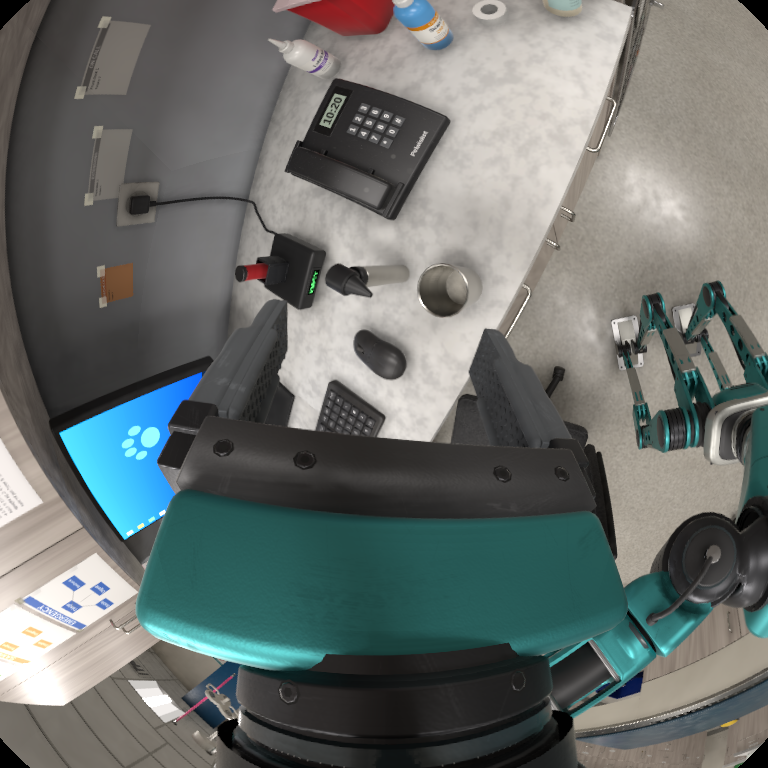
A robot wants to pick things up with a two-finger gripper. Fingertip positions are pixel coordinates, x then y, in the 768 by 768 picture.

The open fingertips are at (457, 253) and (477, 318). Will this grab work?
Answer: No

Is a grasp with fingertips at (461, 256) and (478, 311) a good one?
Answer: No

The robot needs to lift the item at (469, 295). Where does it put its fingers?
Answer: [[461, 287], [486, 284]]

